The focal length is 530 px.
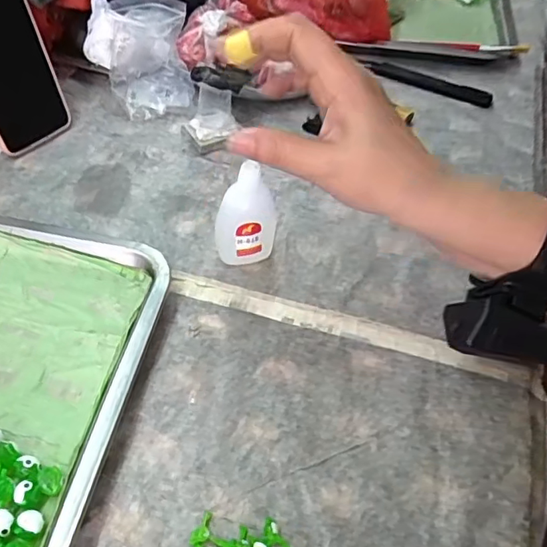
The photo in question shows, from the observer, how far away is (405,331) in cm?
38.8

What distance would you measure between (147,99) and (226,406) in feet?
1.109

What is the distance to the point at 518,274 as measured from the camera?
33.6 centimetres

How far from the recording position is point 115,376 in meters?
0.314

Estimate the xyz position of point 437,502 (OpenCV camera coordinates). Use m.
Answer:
(0.090, 0.132, 0.306)

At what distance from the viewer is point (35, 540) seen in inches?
9.79

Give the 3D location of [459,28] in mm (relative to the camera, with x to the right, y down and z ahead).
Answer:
(205, -278, 706)

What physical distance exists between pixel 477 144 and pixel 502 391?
0.262 meters

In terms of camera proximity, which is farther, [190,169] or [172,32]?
[172,32]

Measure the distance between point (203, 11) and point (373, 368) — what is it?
390mm

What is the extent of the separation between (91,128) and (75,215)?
12.2 cm

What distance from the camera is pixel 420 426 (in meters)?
0.336

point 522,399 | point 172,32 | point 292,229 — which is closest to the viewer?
point 522,399

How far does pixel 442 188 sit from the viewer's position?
12.36 inches

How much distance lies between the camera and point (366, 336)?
382 millimetres

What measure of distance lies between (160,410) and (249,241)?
0.145 metres

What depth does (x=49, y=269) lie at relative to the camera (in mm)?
384

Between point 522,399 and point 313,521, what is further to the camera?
point 522,399

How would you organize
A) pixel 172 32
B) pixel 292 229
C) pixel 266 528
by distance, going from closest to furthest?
pixel 266 528
pixel 292 229
pixel 172 32

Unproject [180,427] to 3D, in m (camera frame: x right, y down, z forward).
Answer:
(-0.060, 0.098, 0.315)

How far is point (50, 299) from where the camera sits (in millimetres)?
367

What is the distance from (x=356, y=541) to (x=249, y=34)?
27.2 cm

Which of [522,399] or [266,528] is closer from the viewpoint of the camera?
[266,528]
